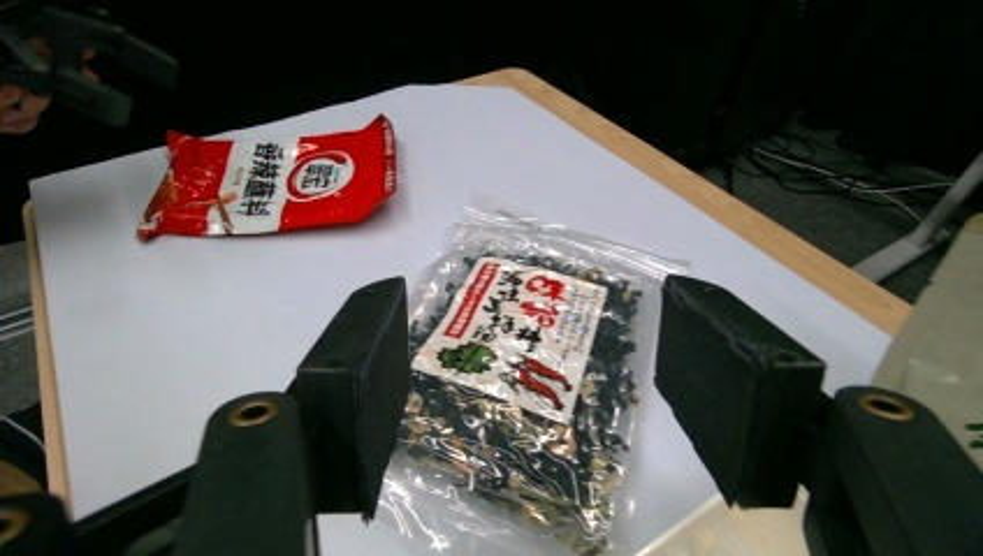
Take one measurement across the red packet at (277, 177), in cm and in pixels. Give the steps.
Actual size: about 20.2 cm
Edges: (159, 187), (395, 169)
Size in the image = sqrt((395 - 159)^2 + (187 - 169)^2) = 237 px
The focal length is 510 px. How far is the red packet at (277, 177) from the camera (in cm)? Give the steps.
Depth = focal length * actual size / size in the image = 510 * 20.2 / 237 = 43.5 cm
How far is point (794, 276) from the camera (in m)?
0.416
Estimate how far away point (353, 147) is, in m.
0.505
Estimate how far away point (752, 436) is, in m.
0.071
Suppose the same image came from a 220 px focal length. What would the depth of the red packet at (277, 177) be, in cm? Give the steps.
Depth = focal length * actual size / size in the image = 220 * 20.2 / 237 = 18.8 cm
